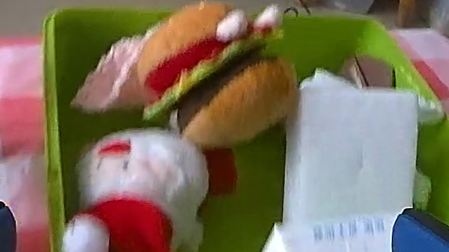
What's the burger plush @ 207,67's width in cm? 7.5 cm
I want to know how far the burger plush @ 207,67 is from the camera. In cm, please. 28.4 cm
